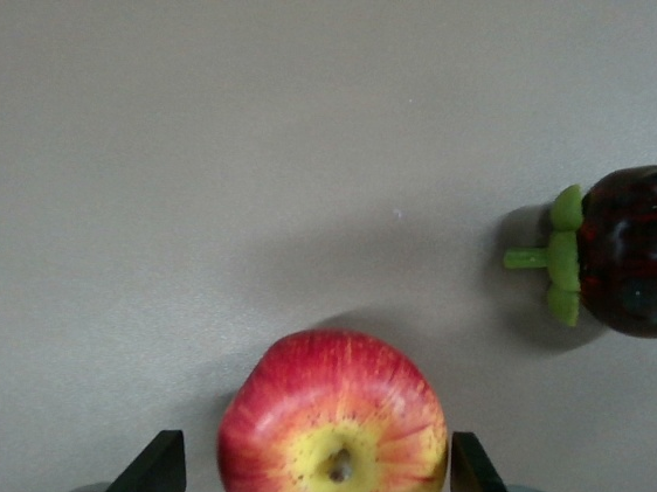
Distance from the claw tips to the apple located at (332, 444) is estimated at 0.038 m.
